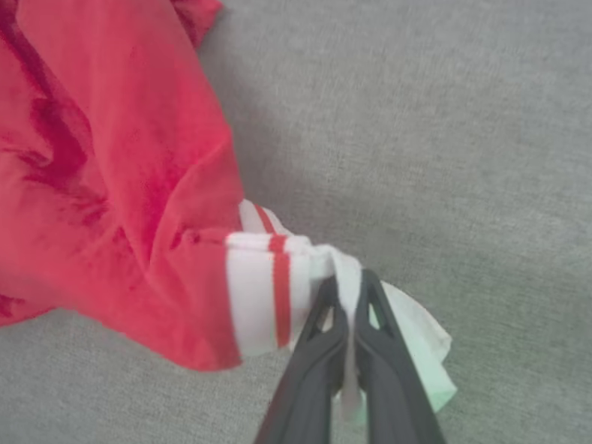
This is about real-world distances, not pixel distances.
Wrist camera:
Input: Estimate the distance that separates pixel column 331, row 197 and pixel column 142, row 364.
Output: 125 mm
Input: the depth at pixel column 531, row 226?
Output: 158 mm
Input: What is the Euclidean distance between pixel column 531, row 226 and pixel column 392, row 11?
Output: 138 mm
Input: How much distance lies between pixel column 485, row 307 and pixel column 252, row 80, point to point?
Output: 165 mm
